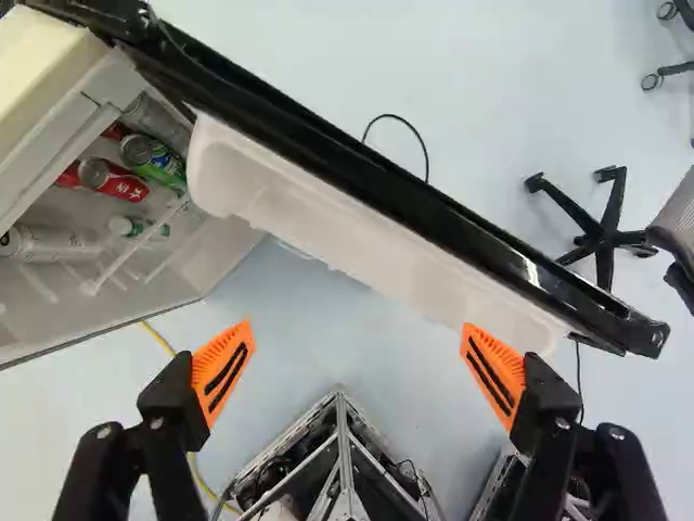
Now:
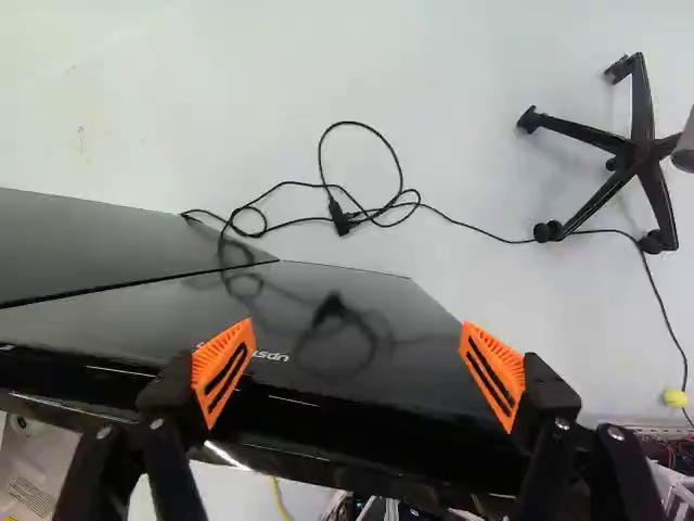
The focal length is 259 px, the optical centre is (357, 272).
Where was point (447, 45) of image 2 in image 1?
[497, 97]
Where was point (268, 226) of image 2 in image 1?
hidden
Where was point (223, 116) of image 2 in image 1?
[291, 58]
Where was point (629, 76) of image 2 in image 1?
[612, 181]
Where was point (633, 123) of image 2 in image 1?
[605, 215]
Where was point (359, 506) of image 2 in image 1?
[284, 468]
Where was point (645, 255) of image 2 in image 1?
hidden
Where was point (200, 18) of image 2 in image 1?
out of view
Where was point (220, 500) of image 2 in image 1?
hidden
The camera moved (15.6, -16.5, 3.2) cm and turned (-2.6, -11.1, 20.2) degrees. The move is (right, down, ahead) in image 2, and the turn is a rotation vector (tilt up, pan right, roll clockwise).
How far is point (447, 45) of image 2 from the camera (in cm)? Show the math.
In image 1: (497, 97)
Lens distortion: small
With the camera's turn undone = (497, 97) rotated by (2.6, 11.1, -20.2) degrees = (489, 5)
Disparity in x = 489 − 447 = 42 px
Pixels from centre = 489 − 357 = 132 px
Depth = (focal length × move right − pixels from centre × move ahead) / disparity = (259 × 15.6 − 132 × 3.2) / 42 = (4040.4 − 422.4) / 42 = 3618 / 42 = 86.1 cm
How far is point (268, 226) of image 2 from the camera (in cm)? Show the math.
In image 1: hidden, so can't triangulate
Depth ≈ 94.8 cm
